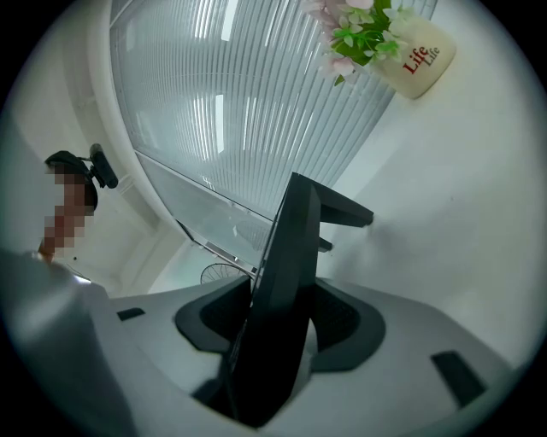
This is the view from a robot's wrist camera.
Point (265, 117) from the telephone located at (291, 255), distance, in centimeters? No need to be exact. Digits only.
40
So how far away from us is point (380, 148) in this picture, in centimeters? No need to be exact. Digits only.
18
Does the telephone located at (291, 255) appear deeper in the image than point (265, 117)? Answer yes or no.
no
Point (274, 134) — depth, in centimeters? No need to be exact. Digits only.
36
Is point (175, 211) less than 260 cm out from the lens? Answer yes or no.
yes
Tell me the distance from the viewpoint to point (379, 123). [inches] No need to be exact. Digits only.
8
